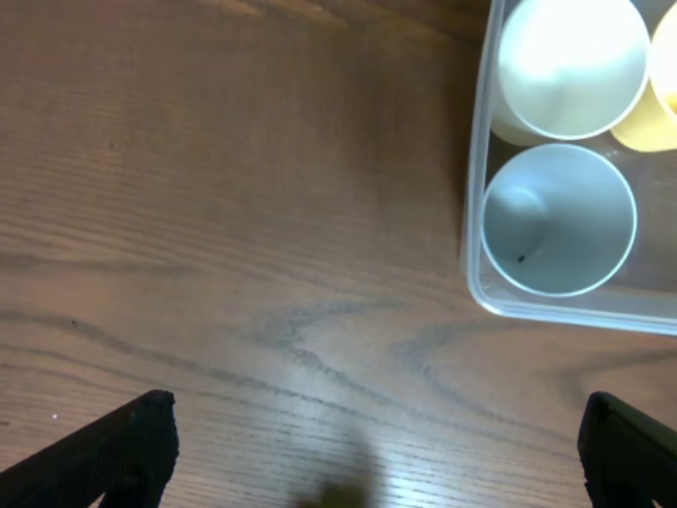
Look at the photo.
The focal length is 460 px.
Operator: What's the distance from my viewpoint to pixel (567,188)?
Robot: 10.8 inches, roughly.
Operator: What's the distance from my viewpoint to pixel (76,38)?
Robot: 13.0 inches, roughly.
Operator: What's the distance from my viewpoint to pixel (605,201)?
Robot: 9.6 inches, roughly.
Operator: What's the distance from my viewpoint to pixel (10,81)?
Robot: 13.2 inches, roughly.
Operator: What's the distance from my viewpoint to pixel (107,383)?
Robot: 13.2 inches, roughly.
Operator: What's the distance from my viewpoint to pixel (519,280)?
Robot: 9.1 inches, roughly.
